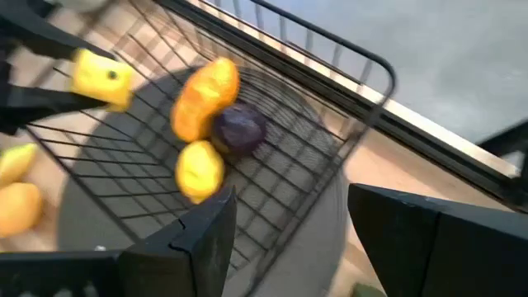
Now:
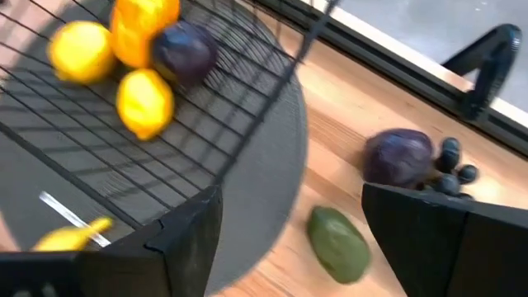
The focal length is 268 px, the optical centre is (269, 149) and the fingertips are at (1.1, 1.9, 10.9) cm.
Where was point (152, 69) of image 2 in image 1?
[208, 142]
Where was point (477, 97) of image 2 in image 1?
[523, 183]
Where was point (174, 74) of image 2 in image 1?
[227, 147]
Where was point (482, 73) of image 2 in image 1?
[526, 158]
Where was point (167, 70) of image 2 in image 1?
[221, 143]
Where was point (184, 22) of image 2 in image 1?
[241, 104]
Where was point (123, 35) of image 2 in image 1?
[188, 113]
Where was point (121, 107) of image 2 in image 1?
[181, 175]
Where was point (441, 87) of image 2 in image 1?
[483, 169]
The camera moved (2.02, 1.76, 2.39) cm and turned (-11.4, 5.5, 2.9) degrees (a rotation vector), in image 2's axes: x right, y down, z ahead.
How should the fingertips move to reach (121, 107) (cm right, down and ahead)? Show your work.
Match in image 1: (181, 175)
Lens distortion: small
Without the rotation = (181, 175) rotated by (11.4, -5.5, -2.9) degrees = (152, 127)
Parallax in x = 152 - 121 = 31 px
Pixels from centre = 152 - 269 = -117 px
Depth = (focal length * move right - pixels from centre * move ahead) / parallax = (268 * 2.02 - (-117) * 2.39) / 31 = (541.36 - (-279.63)) / 31 = 820.99 / 31 = 26.5 cm
Right of the camera: about -14.8 cm
Down from the camera: about -4.2 cm
Offset = (right, down, depth) - fingertips = (-14.8, -4.2, 26.5) - (1.1, 1.9, 10.9) = (-15.9, -6.1, 15.6) cm
Is that point where the fingertips would close? no
